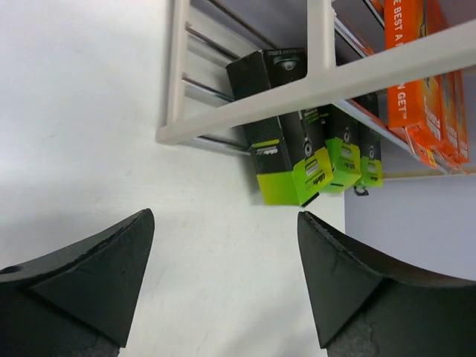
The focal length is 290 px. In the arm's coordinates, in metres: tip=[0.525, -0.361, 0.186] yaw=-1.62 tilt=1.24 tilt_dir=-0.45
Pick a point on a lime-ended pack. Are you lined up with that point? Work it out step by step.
Lime-ended pack: at (290, 156)
Where the gripper would land, going straight down: (97, 221)
Offset right in the image ≈ 0.176 m
Offset up in the image ≈ 0.079 m
Image right, in the arm's axes = (cos(yaw), sin(yaw)) = (cos(-1.62), sin(-1.62)) = (-0.049, -0.999)
Image up, in the arm's axes = (-sin(yaw), cos(yaw)) = (0.999, -0.049)
Move = offset right × image right + offset up × image up = 0.176 × (-0.049, -0.999) + 0.079 × (0.999, -0.049) = (0.070, -0.180) m
Goal = tip + move = (0.525, -0.361) + (0.070, -0.180) = (0.595, -0.541) m
Distance to move = √(0.070² + (-0.180)²) = 0.193 m
Lined up (within 0.02 m)? 0.193 ≥ 0.02, so no
